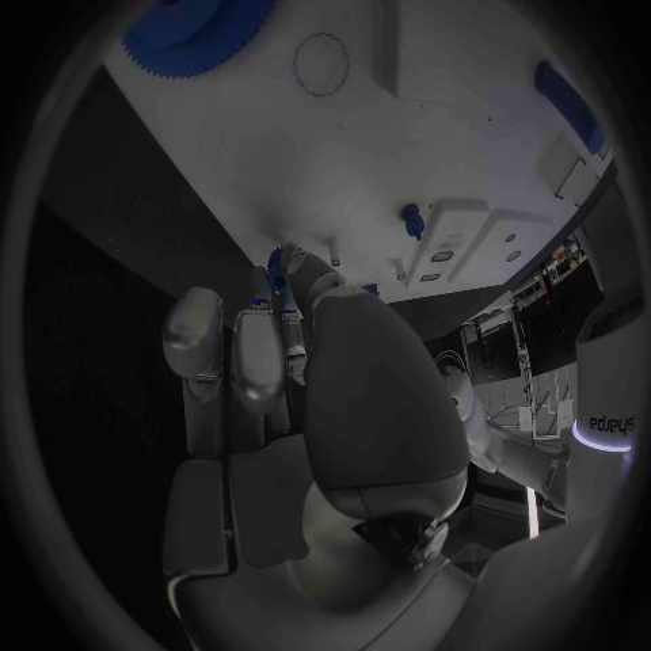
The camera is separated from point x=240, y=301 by 22.4cm.
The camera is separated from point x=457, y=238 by 13.2cm.
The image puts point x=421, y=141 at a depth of 7.3cm.
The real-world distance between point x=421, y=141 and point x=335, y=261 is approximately 9.1cm.
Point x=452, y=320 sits 42.7cm from the camera.
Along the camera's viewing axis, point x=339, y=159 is 8.5cm out.
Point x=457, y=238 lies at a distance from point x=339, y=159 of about 12.4cm.
